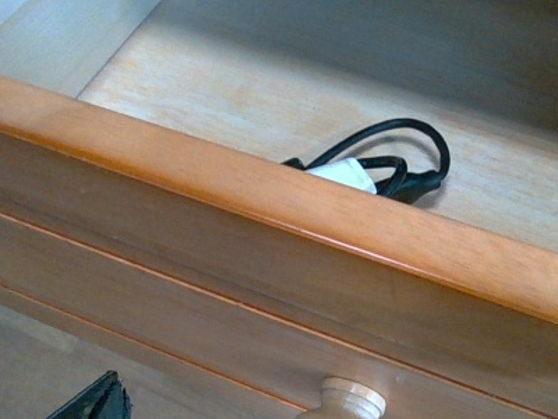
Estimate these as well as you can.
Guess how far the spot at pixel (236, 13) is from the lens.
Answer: about 31.3 centimetres
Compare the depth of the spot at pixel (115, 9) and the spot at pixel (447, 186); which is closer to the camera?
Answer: the spot at pixel (447, 186)
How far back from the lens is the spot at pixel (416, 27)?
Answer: about 30.5 centimetres
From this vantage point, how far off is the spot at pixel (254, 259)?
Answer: about 11.4 centimetres
